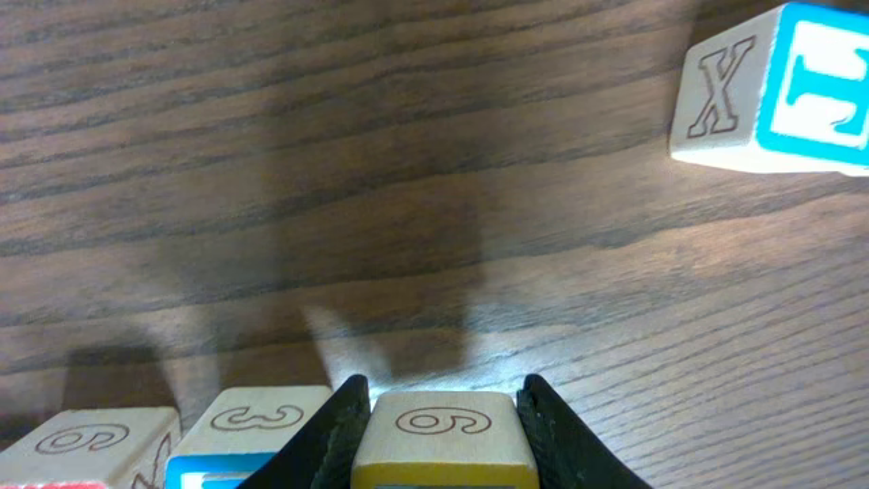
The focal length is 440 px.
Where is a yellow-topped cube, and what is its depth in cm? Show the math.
Pixel: (444, 440)
Opposite edges: (363, 440), (526, 440)
Apparent size = 526 − 363 = 163 px
Physical size ≈ 2.7 cm
Distance from the camera = focal length × physical size / apparent size = 440 × 2.7 / 163 = 7.3 cm
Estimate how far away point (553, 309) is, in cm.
12.4
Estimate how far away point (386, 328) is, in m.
0.12
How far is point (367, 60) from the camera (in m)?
0.11
